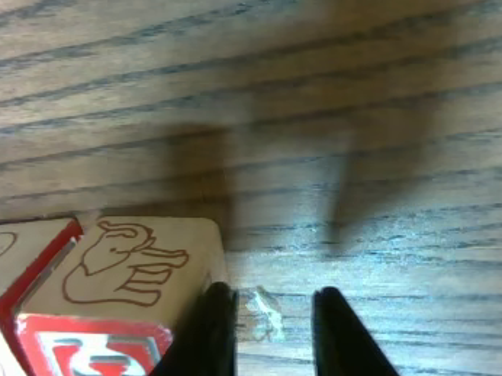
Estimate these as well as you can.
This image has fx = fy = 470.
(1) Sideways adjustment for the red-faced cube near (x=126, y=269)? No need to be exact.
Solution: 3 cm left
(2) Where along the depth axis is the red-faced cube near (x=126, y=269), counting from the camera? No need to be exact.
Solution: 9 cm
